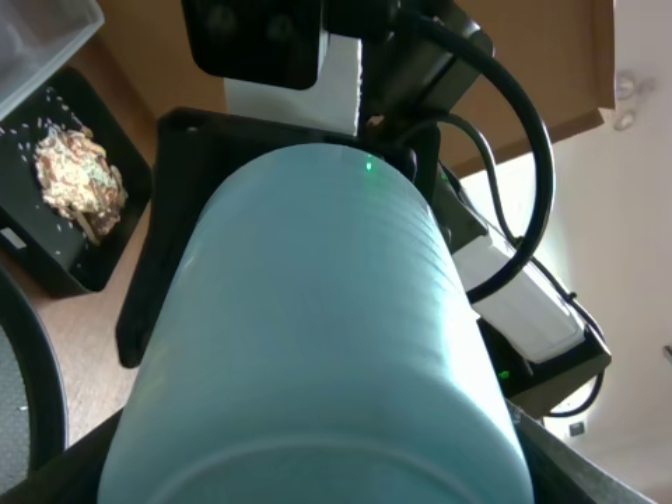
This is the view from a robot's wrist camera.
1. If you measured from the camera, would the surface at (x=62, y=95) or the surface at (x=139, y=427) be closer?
The surface at (x=139, y=427)
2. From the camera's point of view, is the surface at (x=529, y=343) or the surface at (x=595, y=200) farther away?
The surface at (x=595, y=200)
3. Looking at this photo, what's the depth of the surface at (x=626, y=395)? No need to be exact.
358 cm
